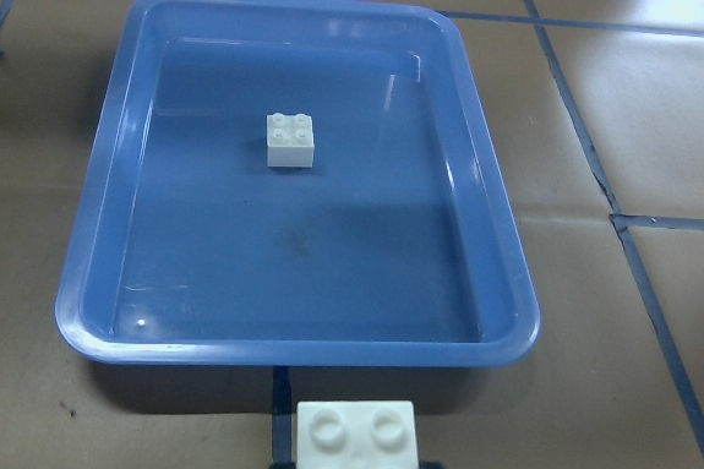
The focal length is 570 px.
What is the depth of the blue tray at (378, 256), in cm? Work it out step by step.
Physical size ≈ 26.0 cm
Opposite edges: (86, 180), (502, 184)
Apparent size = √((502 − 86)² + (184 − 180)²) = 416 px
Distance = focal length × physical size ÷ apparent size = 570 × 26.0 ÷ 416 = 35.6 cm
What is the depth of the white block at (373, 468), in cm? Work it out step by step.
Physical size ≈ 3.1 cm
Opposite edges: (296, 468), (418, 468)
Apparent size = 418 − 296 = 122 px
Distance = focal length × physical size ÷ apparent size = 570 × 3.1 ÷ 122 = 14.5 cm
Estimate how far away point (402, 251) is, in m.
0.374
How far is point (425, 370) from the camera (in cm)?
33.0
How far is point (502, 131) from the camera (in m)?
0.451
